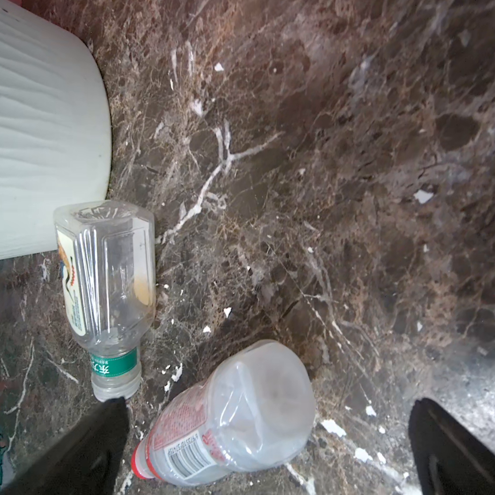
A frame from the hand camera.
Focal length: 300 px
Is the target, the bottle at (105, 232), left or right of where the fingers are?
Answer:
The bottle at (105, 232)? left.
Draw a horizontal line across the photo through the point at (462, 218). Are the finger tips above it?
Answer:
No.
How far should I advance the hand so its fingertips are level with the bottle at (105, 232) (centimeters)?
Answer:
12.7 cm in the pointing direction.
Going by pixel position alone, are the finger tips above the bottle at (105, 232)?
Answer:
No.
